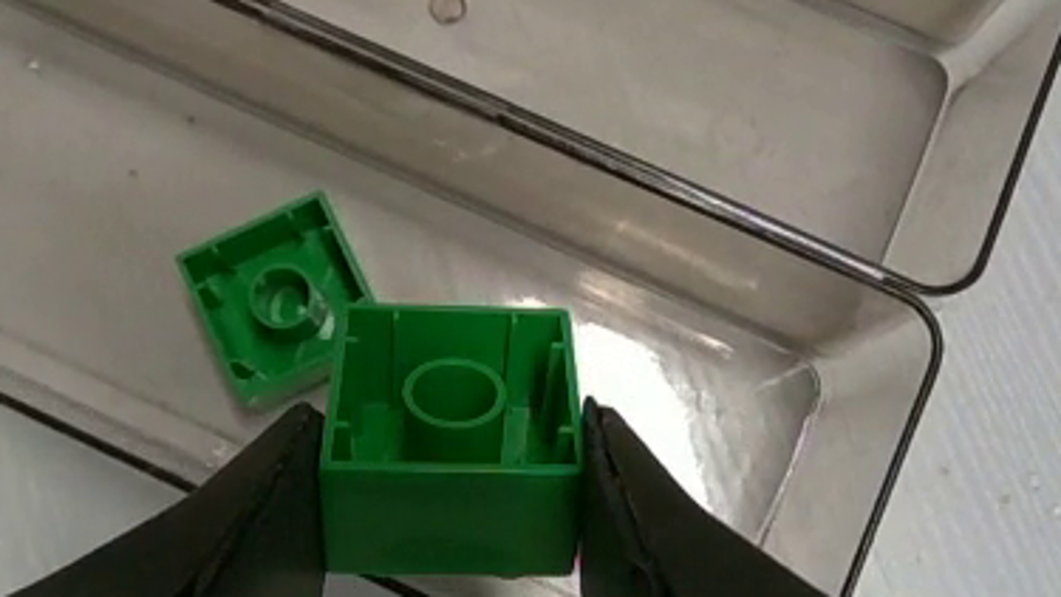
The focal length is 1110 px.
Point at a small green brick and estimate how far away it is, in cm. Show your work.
Position in the image: (454, 434)
Endpoints: (448, 571), (454, 308)
Apparent span = sqrt((454 - 448)^2 + (571 - 308)^2) = 263 px
True span ≈ 3.5 cm
Distance from the camera = focal length * true span / apparent span = 1110 * 3.5 / 263 = 14.8 cm
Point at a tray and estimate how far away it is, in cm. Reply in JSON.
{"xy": [26, 108], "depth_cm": 24.7}
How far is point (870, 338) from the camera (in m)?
0.216
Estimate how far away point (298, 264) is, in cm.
22.4
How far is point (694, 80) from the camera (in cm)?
25.2
